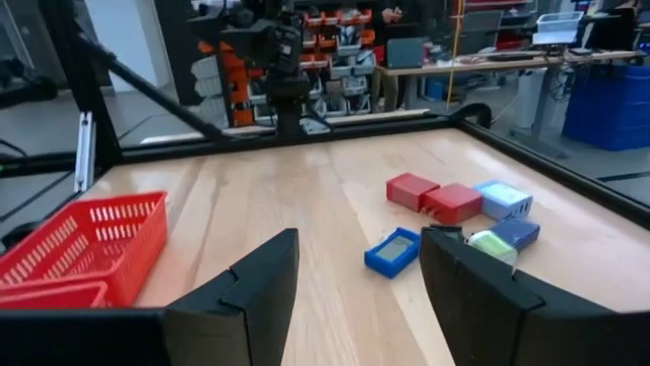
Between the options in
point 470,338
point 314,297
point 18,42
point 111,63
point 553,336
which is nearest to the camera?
point 553,336

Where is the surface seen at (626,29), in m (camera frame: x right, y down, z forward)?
(2.802, -1.448, 3.065)

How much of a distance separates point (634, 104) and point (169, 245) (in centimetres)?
335.7

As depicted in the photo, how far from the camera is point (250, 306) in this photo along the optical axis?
0.060 meters

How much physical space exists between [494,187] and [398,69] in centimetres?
195.0

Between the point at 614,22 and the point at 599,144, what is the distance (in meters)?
1.383

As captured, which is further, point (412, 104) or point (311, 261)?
point (412, 104)

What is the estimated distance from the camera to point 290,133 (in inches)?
26.88

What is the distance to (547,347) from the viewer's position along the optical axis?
0.052m

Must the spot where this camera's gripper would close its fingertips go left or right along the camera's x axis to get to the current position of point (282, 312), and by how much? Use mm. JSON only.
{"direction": "left", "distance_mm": 22}

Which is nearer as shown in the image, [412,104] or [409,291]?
[409,291]

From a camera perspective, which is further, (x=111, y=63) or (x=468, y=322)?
(x=111, y=63)

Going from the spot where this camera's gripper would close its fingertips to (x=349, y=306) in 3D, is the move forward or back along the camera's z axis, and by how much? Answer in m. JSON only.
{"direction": "forward", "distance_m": 0.180}

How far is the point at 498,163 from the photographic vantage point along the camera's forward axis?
21.42 inches

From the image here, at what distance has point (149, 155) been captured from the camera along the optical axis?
65.0 cm

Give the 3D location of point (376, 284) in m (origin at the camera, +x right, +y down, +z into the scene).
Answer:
(0.047, 0.094, 0.311)

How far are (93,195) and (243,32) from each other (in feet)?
1.171

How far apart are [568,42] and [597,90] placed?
2.082 feet

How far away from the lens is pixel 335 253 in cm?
35.7

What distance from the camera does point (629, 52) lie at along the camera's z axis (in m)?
2.401

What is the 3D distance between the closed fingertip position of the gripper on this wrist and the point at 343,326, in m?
0.187

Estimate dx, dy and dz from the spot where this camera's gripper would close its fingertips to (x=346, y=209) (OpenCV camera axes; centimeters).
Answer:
(1.6, 1.5, 32.9)

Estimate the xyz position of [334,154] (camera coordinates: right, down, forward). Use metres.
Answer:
(0.015, -0.059, 0.630)

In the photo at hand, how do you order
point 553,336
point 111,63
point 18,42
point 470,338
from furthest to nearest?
point 18,42 → point 111,63 → point 470,338 → point 553,336

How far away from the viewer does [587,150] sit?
269.0 centimetres

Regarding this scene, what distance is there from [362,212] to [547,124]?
10.387ft

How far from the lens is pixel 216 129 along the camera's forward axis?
0.661 meters
